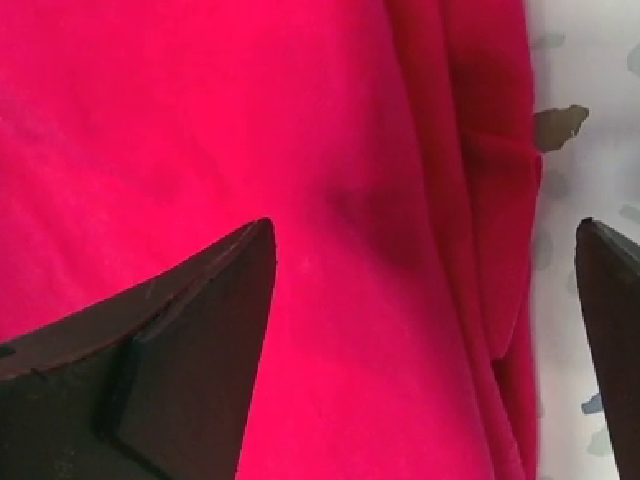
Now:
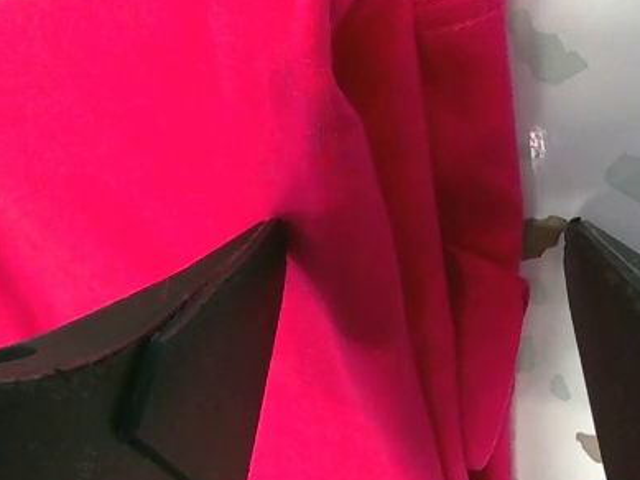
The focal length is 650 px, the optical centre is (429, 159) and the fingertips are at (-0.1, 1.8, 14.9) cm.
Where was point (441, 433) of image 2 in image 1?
[466, 323]
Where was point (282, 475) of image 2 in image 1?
[308, 381]
